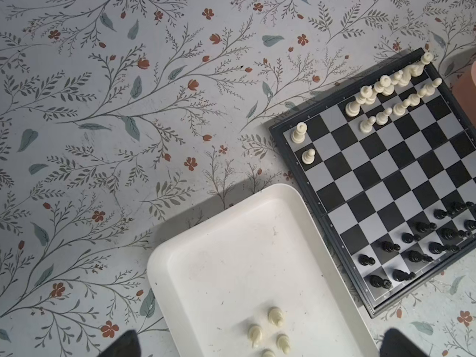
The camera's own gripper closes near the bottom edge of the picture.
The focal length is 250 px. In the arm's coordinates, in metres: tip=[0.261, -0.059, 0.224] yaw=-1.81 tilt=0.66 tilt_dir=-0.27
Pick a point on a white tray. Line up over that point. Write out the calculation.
White tray: at (251, 261)
Where the gripper would land: (253, 283)
Offset right in the picture ≈ -0.003 m
Offset up in the picture ≈ 0.024 m
Picture right, in the arm's axes = (cos(yaw), sin(yaw)) = (cos(-1.81), sin(-1.81)) = (-0.237, -0.972)
Picture up, in the arm's axes = (-sin(yaw), cos(yaw)) = (0.972, -0.237)
Move = offset right * picture right + offset up * picture up = -0.003 * (-0.237, -0.972) + 0.024 * (0.972, -0.237) = (0.024, -0.003) m
Target = tip + move = (0.261, -0.059) + (0.024, -0.003) = (0.285, -0.062) m
Length of the move = sqrt(0.024^2 + (-0.003)^2) = 0.024 m
Already lined up (within 0.02 m)? 0.024 >= 0.02, so no
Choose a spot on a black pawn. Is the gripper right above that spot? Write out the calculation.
Black pawn: at (366, 259)
Where the gripper would land: (253, 283)
Offset right in the picture ≈ 0.132 m
Offset up in the picture ≈ 0.025 m
Picture right, in the arm's axes = (cos(yaw), sin(yaw)) = (cos(-1.81), sin(-1.81)) = (-0.237, -0.972)
Picture up, in the arm's axes = (-sin(yaw), cos(yaw)) = (0.972, -0.237)
Move = offset right * picture right + offset up * picture up = 0.132 * (-0.237, -0.972) + 0.025 * (0.972, -0.237) = (-0.007, -0.134) m
Target = tip + move = (0.261, -0.059) + (-0.007, -0.134) = (0.254, -0.193) m
Length of the move = sqrt((-0.007)^2 + (-0.134)^2) = 0.134 m
Lined up (within 0.02 m)? 0.134 >= 0.02, so no
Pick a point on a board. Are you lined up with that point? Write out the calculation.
Board: at (375, 183)
Where the gripper would land: (253, 283)
Offset right in the picture ≈ 0.154 m
Offset up in the picture ≈ 0.113 m
Picture right, in the arm's axes = (cos(yaw), sin(yaw)) = (cos(-1.81), sin(-1.81)) = (-0.237, -0.972)
Picture up, in the arm's axes = (-sin(yaw), cos(yaw)) = (0.972, -0.237)
Move = offset right * picture right + offset up * picture up = 0.154 * (-0.237, -0.972) + 0.113 * (0.972, -0.237) = (0.073, -0.176) m
Target = tip + move = (0.261, -0.059) + (0.073, -0.176) = (0.334, -0.235) m
Length of the move = sqrt(0.073^2 + (-0.176)^2) = 0.191 m
Lined up (within 0.02 m)? 0.191 >= 0.02, so no
